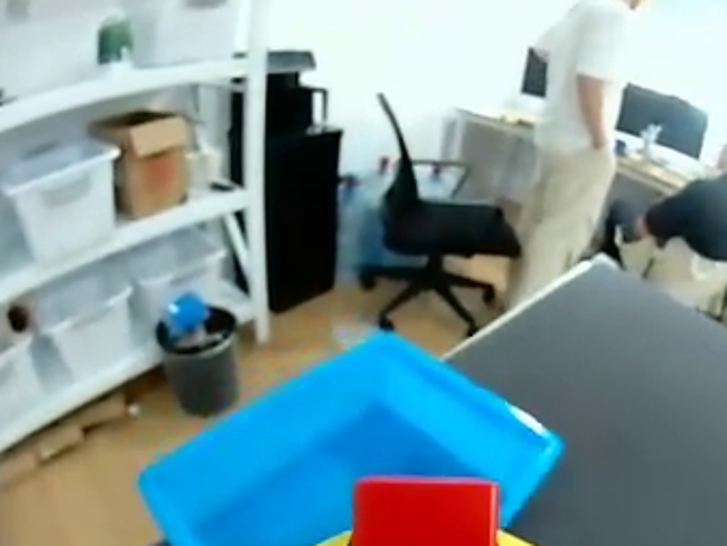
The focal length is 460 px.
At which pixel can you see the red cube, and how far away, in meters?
(421, 544), 0.089 meters

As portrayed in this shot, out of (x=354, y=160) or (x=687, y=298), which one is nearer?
(x=687, y=298)

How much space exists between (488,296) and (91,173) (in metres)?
1.65

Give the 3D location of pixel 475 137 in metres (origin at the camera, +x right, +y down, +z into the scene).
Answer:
(0.674, -0.877, 2.731)

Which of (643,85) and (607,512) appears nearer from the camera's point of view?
(607,512)

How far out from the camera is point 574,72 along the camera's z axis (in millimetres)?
1310

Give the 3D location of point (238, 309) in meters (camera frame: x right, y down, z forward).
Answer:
(-0.432, 0.114, 1.529)

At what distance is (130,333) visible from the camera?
1.24 meters

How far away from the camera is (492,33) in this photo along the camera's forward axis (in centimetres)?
250.4

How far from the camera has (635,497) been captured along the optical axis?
30.3 cm

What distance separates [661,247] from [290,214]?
4.532ft

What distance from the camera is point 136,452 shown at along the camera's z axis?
1187 millimetres

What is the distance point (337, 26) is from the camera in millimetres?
1847

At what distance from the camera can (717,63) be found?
2.04m

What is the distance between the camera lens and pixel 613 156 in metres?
1.39

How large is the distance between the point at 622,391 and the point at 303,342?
133.7cm

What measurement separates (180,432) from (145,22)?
1.19 meters

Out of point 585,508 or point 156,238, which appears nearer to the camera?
point 585,508
